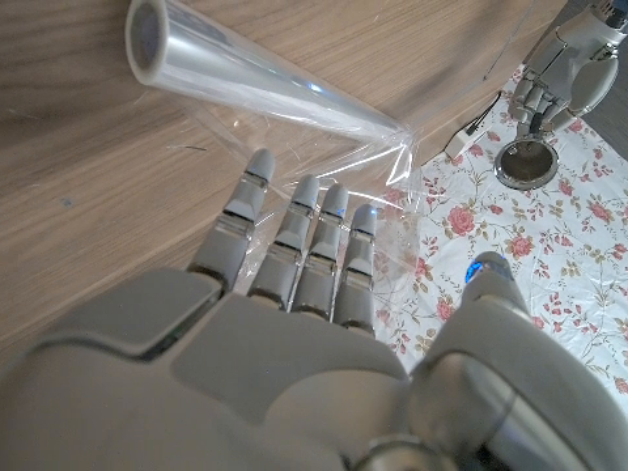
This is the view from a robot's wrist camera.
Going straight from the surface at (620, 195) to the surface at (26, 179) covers 133.7 cm.
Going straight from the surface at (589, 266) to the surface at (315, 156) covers 87.7 cm.
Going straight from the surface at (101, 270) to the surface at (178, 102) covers 19.7 cm.
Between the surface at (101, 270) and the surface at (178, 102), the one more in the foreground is the surface at (178, 102).
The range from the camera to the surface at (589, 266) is 76.9 cm.
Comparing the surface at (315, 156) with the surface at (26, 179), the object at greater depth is the surface at (315, 156).
